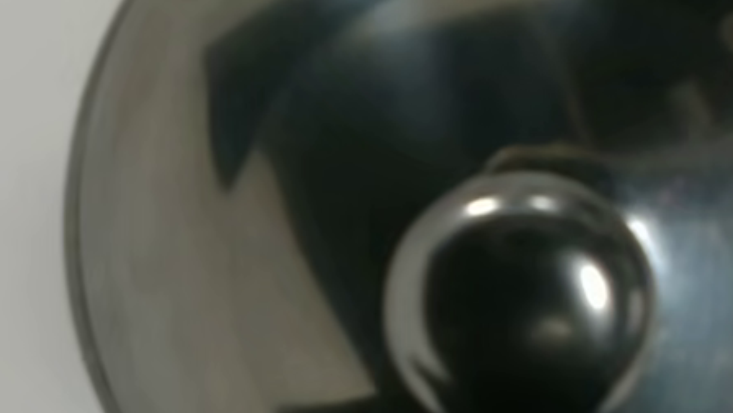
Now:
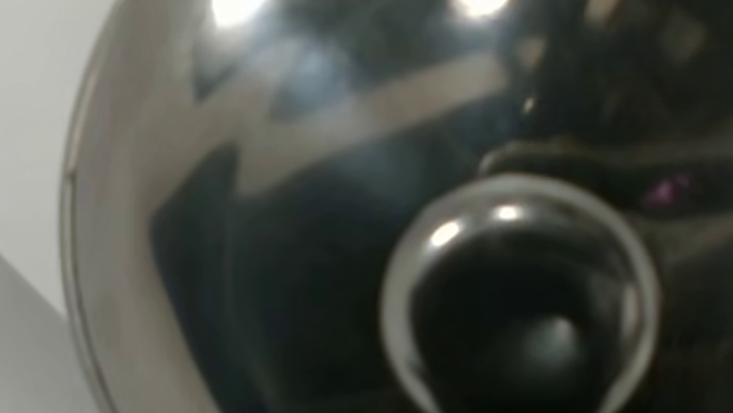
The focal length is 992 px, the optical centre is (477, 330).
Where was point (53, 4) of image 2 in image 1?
out of view
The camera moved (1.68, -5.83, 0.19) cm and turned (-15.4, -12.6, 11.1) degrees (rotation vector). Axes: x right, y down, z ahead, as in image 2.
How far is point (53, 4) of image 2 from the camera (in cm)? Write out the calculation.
Match in image 1: out of view, so can't triangulate
Depth: about 26.9 cm
